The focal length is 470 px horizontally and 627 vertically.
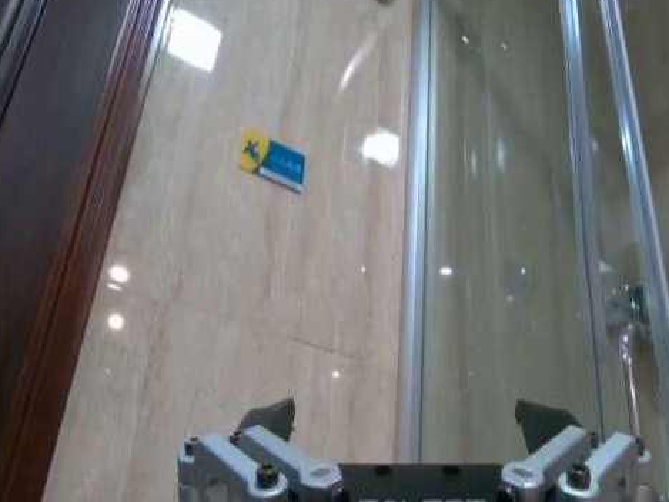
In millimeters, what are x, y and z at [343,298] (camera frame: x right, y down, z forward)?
(18, 65, 852)

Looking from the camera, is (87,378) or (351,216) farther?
(351,216)

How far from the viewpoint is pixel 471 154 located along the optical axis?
869 mm

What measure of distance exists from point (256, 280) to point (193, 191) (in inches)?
5.77

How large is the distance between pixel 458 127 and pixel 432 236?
17.6cm

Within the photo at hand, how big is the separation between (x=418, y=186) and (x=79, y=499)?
0.704 metres

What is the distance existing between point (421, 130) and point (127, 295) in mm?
634

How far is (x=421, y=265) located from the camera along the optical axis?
911mm

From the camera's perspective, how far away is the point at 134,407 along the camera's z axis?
0.664 m

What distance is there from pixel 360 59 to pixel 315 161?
24.1 centimetres

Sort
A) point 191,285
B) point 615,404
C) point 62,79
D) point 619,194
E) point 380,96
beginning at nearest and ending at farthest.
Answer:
point 615,404 → point 619,194 → point 191,285 → point 62,79 → point 380,96

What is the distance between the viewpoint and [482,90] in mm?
887

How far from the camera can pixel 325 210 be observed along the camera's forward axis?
884mm

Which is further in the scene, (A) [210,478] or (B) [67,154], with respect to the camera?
(B) [67,154]

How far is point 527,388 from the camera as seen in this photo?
0.615 m

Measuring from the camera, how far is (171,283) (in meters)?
0.730

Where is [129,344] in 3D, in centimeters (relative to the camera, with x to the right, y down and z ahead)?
(-28.5, 9.8, 68.1)

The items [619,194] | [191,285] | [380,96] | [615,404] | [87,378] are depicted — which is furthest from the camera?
[380,96]

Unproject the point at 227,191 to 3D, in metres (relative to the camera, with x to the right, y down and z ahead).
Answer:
(-0.177, -0.075, 0.808)

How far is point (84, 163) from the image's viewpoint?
0.709 m

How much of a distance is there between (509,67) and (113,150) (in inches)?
26.19

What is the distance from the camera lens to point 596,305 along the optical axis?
1.762ft

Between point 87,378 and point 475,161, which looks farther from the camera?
point 475,161
